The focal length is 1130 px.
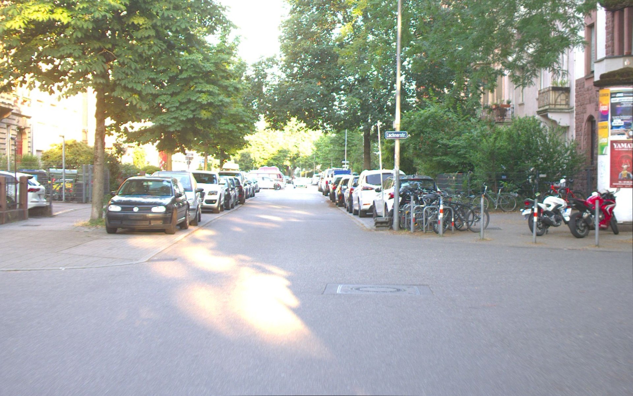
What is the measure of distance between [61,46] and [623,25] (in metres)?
22.2

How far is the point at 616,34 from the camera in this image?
4370 centimetres

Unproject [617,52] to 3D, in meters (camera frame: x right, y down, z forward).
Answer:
(11.68, -5.41, 43.60)

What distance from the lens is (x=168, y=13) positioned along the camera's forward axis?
101 ft

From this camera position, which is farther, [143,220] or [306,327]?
[143,220]

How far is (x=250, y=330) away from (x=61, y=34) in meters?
20.3

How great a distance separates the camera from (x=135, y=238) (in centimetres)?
2560

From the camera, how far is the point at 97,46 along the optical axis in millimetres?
28864

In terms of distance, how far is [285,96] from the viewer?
57.7 meters

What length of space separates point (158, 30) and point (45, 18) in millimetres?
3039

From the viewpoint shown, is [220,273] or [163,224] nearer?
[220,273]

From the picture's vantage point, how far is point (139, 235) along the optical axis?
27135 mm

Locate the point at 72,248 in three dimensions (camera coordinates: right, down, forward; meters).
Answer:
(-4.79, 1.08, 22.35)

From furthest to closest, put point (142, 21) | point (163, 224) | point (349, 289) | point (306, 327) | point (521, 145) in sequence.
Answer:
1. point (521, 145)
2. point (142, 21)
3. point (163, 224)
4. point (349, 289)
5. point (306, 327)

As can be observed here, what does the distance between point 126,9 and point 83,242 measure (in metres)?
6.98

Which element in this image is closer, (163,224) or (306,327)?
(306,327)

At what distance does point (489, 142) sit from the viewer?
141ft

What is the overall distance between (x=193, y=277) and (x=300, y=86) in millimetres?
40599

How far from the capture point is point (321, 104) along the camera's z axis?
57333 millimetres

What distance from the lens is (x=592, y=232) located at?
26.9m

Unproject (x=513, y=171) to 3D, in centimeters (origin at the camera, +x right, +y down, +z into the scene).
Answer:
(753, -86, 4276)

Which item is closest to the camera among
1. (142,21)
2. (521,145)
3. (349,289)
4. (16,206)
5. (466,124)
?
(349,289)

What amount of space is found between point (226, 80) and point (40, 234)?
23806 mm
